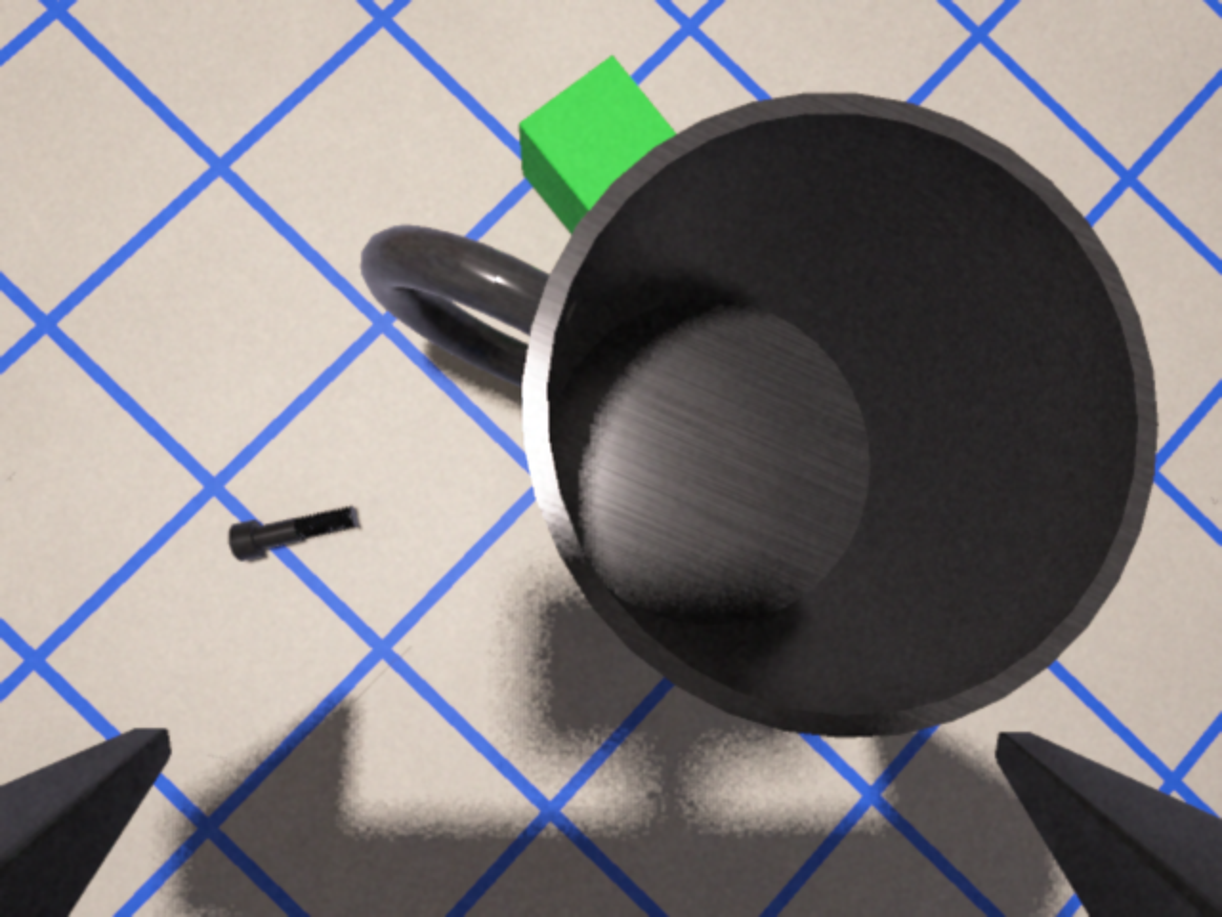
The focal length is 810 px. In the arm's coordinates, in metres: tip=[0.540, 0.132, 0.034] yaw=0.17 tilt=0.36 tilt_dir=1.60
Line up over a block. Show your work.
Block: at (589, 140)
Where the gripper would land: (569, 639)
Gap right in the image ≈ 0.003 m
Gap up in the image ≈ 0.115 m
Image right, in the arm's axes = (cos(yaw), sin(yaw)) = (cos(0.17), sin(0.17)) = (0.986, 0.169)
Image up, in the arm's axes = (-sin(yaw), cos(yaw)) = (-0.169, 0.986)
Move = gap right × image right + gap up × image up = 0.003 × (0.986, 0.169) + 0.115 × (-0.169, 0.986) = (-0.016, 0.114) m
Target = tip + move = (0.540, 0.132) + (-0.016, 0.114) = (0.524, 0.246) m
Distance to move = √((-0.016)² + 0.114²) = 0.115 m
Lined up before moving (within 0.02 m)? 0.115 ≥ 0.02, so no
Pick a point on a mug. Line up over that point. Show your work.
Mug: at (820, 407)
Where the gripper would land: (569, 639)
Gap right in the image ≈ 0.063 m
Gap up in the image ≈ 0.058 m
Image right, in the arm's axes = (cos(yaw), sin(yaw)) = (cos(0.17), sin(0.17)) = (0.986, 0.169)
Image up, in the arm's axes = (-sin(yaw), cos(yaw)) = (-0.169, 0.986)
Move = gap right × image right + gap up × image up = 0.063 × (0.986, 0.169) + 0.058 × (-0.169, 0.986) = (0.052, 0.068) m
Target = tip + move = (0.540, 0.132) + (0.052, 0.068) = (0.592, 0.200) m
Distance to move = √(0.052² + 0.068²) = 0.086 m
Lined up before moving (within 0.02 m)? 0.086 ≥ 0.02, so no
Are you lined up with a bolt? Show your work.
Bolt: at (287, 532)
Where the gripper would land: (569, 639)
Gap right in the image ≈ -0.067 m
Gap up in the image ≈ 0.026 m
Image right, in the arm's axes = (cos(yaw), sin(yaw)) = (cos(0.17), sin(0.17)) = (0.986, 0.169)
Image up, in the arm's axes = (-sin(yaw), cos(yaw)) = (-0.169, 0.986)
Move = gap right × image right + gap up × image up = -0.067 × (0.986, 0.169) + 0.026 × (-0.169, 0.986) = (-0.070, 0.014) m
Target = tip + move = (0.540, 0.132) + (-0.070, 0.014) = (0.470, 0.146) m
Distance to move = √((-0.070)² + 0.014²) = 0.071 m
Lined up (within 0.02 m)? 0.071 ≥ 0.02, so no
